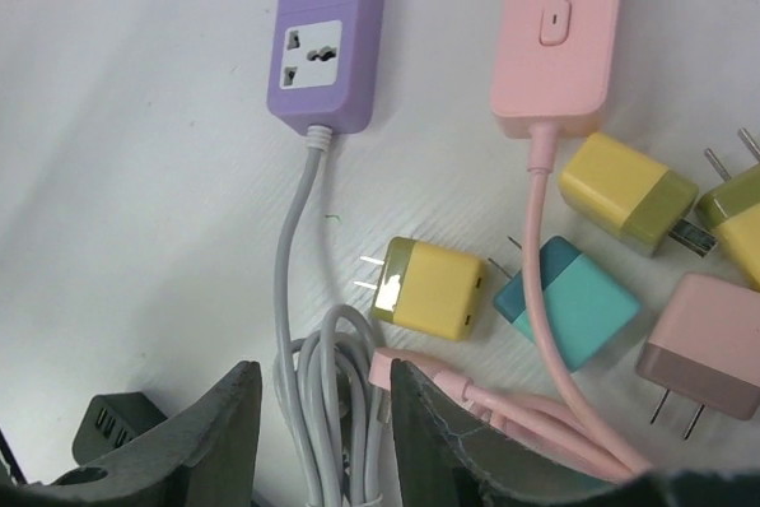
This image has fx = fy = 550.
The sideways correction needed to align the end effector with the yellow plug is 4.7 centimeters to the right.
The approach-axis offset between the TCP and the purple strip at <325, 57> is 19.9 centimeters.
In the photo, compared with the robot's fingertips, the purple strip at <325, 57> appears higher.
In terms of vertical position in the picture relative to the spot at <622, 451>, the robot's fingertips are further up.
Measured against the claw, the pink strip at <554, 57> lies right.
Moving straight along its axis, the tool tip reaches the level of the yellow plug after 8.5 centimeters.
